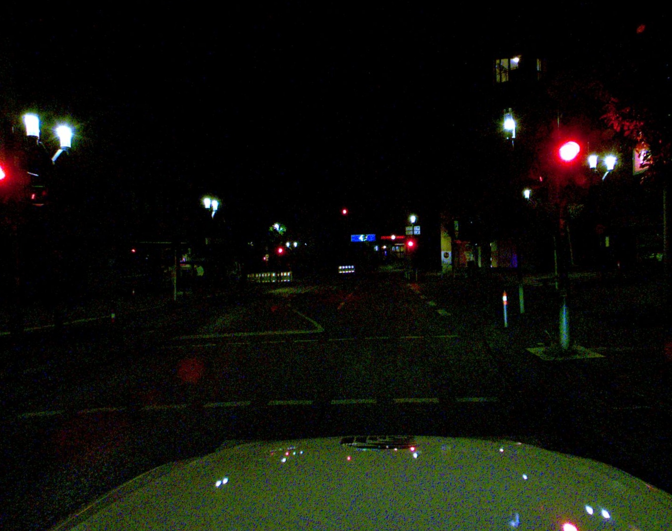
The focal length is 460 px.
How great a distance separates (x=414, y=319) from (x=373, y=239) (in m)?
50.8

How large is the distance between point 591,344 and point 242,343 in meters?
6.39

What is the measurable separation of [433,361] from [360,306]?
30.3 ft

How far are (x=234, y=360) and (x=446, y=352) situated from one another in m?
3.49

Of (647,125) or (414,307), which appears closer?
(647,125)

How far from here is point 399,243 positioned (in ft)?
206

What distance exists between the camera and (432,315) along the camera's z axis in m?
12.2

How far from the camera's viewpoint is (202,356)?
8318 millimetres

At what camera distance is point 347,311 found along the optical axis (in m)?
14.9

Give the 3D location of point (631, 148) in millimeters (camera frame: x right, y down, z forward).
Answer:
(3716, -1439, 5412)

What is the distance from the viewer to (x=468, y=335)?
29.4ft

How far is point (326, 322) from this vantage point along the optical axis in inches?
471

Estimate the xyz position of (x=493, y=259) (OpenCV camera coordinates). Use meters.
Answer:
(16.01, -0.56, 44.81)

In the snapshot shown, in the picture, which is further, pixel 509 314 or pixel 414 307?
pixel 414 307

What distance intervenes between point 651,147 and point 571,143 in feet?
4.31

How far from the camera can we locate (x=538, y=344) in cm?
743

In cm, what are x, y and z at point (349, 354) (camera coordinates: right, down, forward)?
(27, 146, 754)

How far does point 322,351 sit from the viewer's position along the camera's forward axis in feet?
26.1

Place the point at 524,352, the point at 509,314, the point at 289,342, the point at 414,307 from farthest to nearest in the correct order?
the point at 414,307, the point at 509,314, the point at 289,342, the point at 524,352

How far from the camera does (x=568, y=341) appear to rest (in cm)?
685

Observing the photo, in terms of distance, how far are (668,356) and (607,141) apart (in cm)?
307

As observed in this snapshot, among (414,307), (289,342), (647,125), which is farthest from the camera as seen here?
(414,307)
